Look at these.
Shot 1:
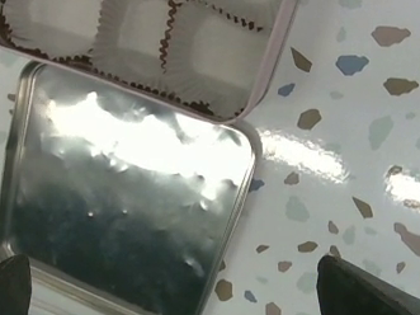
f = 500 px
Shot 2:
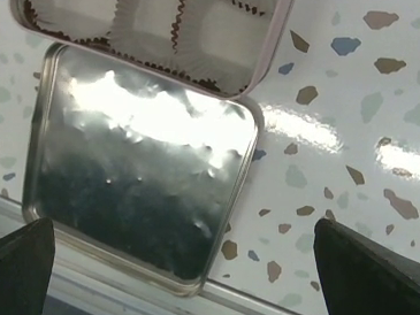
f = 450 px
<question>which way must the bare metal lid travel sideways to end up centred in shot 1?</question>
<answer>right</answer>
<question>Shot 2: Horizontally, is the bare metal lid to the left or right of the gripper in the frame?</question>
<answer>left</answer>
